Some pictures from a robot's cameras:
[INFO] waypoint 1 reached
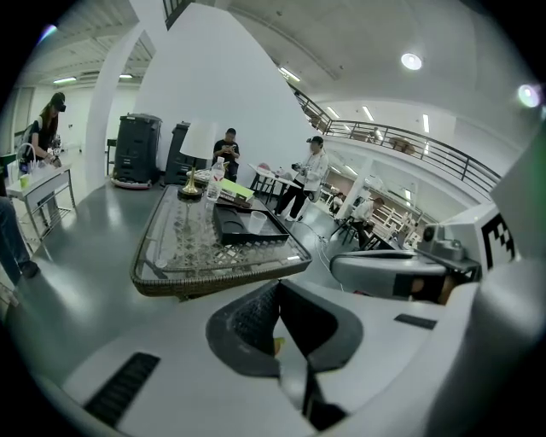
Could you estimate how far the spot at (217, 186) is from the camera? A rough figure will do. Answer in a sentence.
It's about 627 millimeters away.

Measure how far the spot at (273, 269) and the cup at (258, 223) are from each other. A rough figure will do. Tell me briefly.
Straight line: 189 millimeters.

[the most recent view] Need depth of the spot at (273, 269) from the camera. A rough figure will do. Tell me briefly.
Roughly 406 millimeters.

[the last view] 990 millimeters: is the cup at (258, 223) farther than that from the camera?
No.

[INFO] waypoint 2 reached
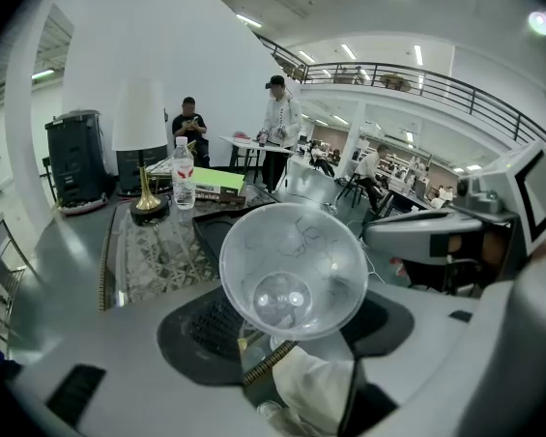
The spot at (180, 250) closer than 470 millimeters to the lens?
Yes.

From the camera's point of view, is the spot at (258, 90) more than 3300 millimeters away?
No.

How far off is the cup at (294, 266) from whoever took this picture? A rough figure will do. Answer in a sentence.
I'd estimate 113 millimeters.

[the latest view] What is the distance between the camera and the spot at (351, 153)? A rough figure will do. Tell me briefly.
3305 millimeters or so.

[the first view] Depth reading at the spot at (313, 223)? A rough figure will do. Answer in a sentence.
It's roughly 2946 millimeters from the lens.

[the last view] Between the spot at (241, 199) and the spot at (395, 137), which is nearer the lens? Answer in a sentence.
That would be the spot at (241, 199).

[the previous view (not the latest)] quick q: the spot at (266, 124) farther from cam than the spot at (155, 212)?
Yes.

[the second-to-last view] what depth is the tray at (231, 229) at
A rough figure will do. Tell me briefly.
466 millimeters or so.

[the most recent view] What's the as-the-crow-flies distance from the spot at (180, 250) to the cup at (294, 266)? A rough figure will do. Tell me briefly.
Estimated: 330 millimeters.

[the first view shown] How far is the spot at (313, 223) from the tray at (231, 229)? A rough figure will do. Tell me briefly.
Close to 2702 millimeters.

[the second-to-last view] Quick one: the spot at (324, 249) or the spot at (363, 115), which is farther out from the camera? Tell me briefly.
The spot at (363, 115).

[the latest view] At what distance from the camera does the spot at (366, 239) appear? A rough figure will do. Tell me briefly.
Roughly 125 millimeters from the viewpoint.

